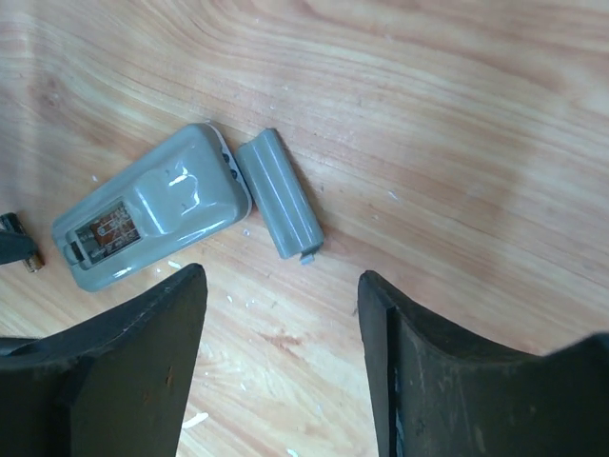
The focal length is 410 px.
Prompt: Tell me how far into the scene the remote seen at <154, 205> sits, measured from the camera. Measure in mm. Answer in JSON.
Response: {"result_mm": 192}

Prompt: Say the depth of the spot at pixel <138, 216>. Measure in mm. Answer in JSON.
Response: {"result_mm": 198}

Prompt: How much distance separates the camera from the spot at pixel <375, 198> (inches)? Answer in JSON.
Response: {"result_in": 6.8}

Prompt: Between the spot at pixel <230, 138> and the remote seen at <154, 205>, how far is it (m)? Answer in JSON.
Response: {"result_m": 0.048}

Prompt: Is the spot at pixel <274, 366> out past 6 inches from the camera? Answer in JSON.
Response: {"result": true}

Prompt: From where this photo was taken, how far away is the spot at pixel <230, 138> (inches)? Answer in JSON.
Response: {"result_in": 7.5}

